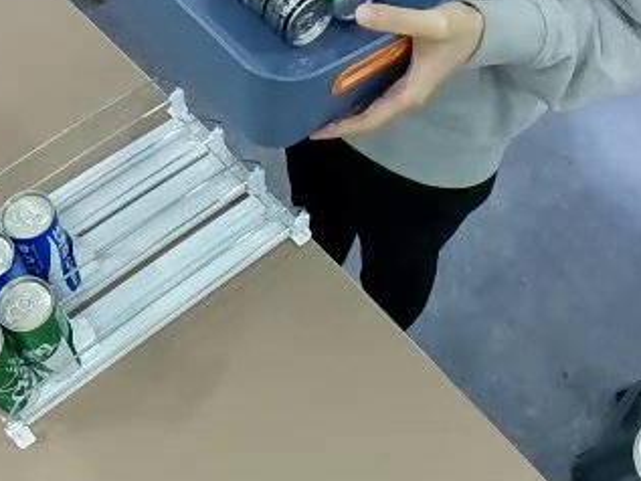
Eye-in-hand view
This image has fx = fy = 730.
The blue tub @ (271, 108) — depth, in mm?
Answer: Maybe 518 millimeters.
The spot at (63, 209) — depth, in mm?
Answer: Maybe 783 millimeters.
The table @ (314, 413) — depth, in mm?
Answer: Maybe 701 millimeters.
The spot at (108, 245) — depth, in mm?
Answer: Maybe 765 millimeters.
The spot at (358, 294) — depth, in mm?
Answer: Maybe 772 millimeters.
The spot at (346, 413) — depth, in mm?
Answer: Maybe 704 millimeters.
